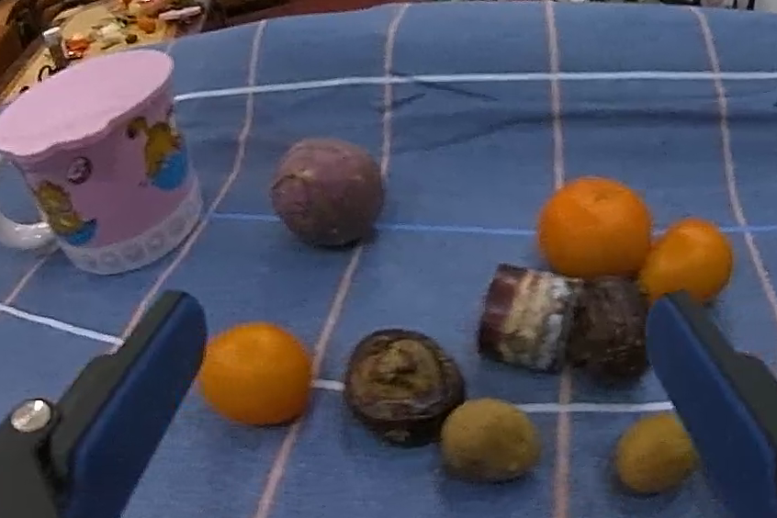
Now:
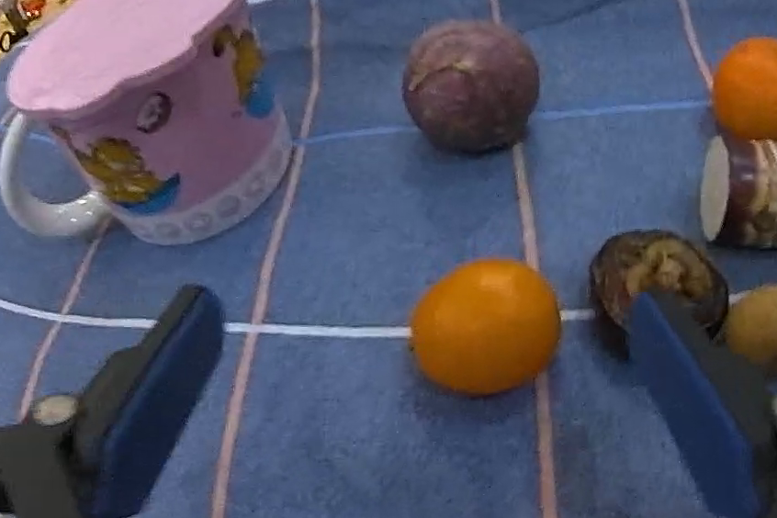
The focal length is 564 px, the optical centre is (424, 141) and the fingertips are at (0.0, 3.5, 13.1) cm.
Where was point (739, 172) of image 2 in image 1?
[497, 295]
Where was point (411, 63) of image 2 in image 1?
[278, 167]
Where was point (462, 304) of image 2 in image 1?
[238, 350]
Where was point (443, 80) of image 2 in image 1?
[289, 184]
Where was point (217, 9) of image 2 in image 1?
[133, 103]
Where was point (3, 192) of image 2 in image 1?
out of view
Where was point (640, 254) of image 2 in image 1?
[385, 347]
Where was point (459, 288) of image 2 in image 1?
[236, 339]
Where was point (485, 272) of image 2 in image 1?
[259, 332]
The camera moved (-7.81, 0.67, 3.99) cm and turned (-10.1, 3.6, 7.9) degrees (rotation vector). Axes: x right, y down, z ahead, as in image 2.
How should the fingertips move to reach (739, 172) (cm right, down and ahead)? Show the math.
Match in image 1: (497, 295)
Lens distortion: too large to triangulate
Estimated depth ~ 15.1 cm
Right of the camera ~ 9.5 cm
Down from the camera ~ 0.9 cm
Offset = (right, down, depth) - fingertips = (9.5, 0.9, 15.1) - (0.0, 3.5, 13.1) = (9.5, -2.6, 2.0) cm
Between the fingers? no
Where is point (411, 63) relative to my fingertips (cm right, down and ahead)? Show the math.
Match in image 1: (278, 167)
Lens distortion: small
Corrected for the turn = (278, 167) rotated by (10.1, -3.6, -7.9) degrees = (237, 90)
Disparity in x = 237 - 411 = -174 px
Pixels from centre = 237 - 424 = -187 px
Depth = (focal length * move right - pixels from centre * move ahead) / disparity = (564 * (-7.81) - (-187) * 3.99) / (-174) = (-4404.84 - (-746.13)) / (-174) = -3658.71 / (-174) = 21.0 cm
Right of the camera = (x - centre x) * depth / focal length = (411 - 424) * 21.0 / 564 = -0.5 cm
Down from the camera = (y - centre y) * depth / focal length = (63 - 141) * 21.0 / 564 = -2.9 cm
Offset = (right, down, depth) - fingertips = (-0.5, -2.9, 21.0) - (0.0, 3.5, 13.1) = (-0.5, -6.4, 7.9) cm
Between the fingers? no
